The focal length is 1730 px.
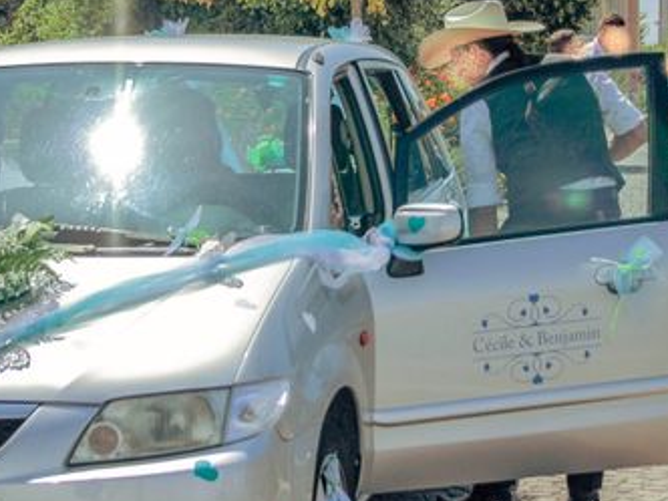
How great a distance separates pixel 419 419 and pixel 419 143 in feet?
3.48

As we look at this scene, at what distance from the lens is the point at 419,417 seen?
5.30 metres

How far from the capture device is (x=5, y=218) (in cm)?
536

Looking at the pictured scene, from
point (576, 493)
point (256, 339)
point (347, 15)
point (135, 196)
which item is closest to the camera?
point (256, 339)

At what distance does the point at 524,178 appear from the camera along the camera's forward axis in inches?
234

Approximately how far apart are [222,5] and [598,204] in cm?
2922

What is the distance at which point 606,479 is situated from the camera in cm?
743

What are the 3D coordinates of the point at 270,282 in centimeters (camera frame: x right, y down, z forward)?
(-17, 9, 470)

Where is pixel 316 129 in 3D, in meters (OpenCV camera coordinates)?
(-0.05, -0.38, 5.43)

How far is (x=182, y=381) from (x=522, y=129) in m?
2.10

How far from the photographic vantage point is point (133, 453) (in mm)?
4231

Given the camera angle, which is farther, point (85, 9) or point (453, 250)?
point (85, 9)

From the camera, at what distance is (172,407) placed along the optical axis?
4.27 metres

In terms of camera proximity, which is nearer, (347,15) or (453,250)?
(453,250)

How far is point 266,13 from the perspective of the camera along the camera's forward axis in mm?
34301

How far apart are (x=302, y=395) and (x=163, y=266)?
0.61 m

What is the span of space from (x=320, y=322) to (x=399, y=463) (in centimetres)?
74

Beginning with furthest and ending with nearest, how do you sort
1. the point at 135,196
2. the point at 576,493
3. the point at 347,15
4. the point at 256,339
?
the point at 347,15, the point at 576,493, the point at 135,196, the point at 256,339

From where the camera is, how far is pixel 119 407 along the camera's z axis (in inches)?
167

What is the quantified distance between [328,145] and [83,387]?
1461 mm

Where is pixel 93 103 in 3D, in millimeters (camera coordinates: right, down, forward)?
(-785, -479, 5617)

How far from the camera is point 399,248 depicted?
5312 mm

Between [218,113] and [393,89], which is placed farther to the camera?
[393,89]
